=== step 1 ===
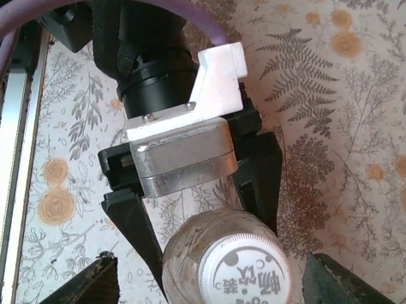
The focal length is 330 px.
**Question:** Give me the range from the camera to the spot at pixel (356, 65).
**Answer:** Approximately 43.0 centimetres.

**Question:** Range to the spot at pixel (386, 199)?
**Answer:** Approximately 37.5 centimetres.

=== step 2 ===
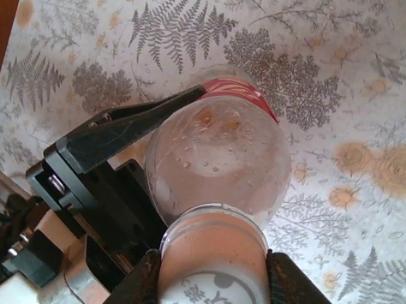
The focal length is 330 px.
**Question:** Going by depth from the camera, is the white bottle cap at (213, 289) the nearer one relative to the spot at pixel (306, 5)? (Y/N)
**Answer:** Y.

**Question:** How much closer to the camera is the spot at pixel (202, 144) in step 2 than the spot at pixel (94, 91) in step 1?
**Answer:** 25.5 centimetres.

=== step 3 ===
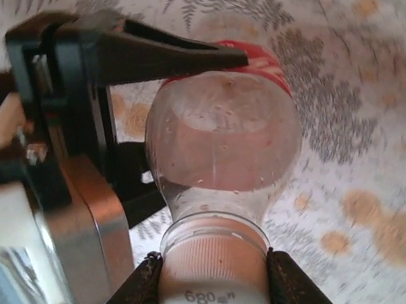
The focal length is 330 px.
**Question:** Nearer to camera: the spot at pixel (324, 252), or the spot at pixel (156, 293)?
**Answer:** The spot at pixel (156, 293).

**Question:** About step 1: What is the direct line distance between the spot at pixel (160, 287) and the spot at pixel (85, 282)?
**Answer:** Approximately 13.9 centimetres.

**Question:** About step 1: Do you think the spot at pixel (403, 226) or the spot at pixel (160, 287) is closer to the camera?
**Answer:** The spot at pixel (160, 287).

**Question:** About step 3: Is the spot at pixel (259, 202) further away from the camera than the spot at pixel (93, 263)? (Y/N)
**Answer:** Y.

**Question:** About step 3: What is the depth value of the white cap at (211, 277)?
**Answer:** Approximately 8.2 centimetres.

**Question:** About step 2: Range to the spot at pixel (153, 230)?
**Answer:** Approximately 20.3 centimetres.

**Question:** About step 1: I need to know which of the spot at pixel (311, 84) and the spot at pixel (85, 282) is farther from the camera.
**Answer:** The spot at pixel (311, 84).

